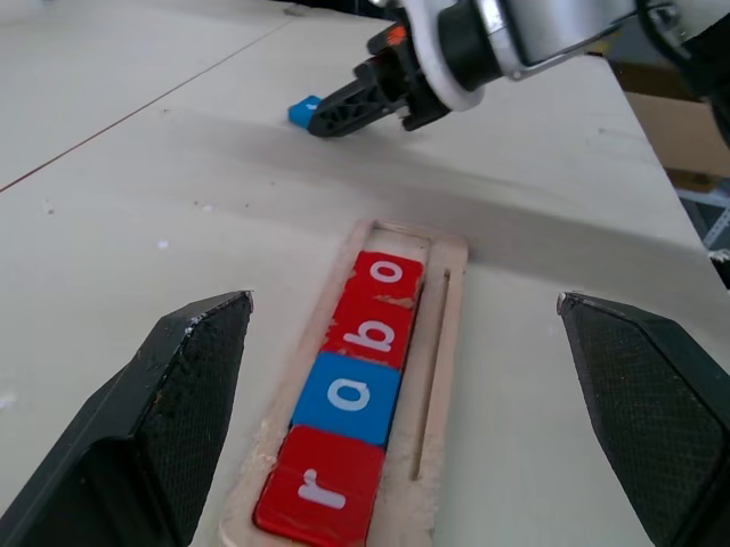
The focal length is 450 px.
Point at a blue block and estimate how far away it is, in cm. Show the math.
Position in the image: (348, 398)
Opposite edges: (304, 387), (394, 409)
Apparent span = sqrt((394 - 304)**2 + (409 - 387)**2) = 93 px
True span ~ 3.2 cm
Depth = focal length * true span / apparent span = 450 * 3.2 / 93 = 15.5 cm
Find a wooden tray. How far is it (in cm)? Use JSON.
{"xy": [406, 501], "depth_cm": 13.4}
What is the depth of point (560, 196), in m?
0.291
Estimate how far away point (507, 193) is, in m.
0.285
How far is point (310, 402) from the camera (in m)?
0.151
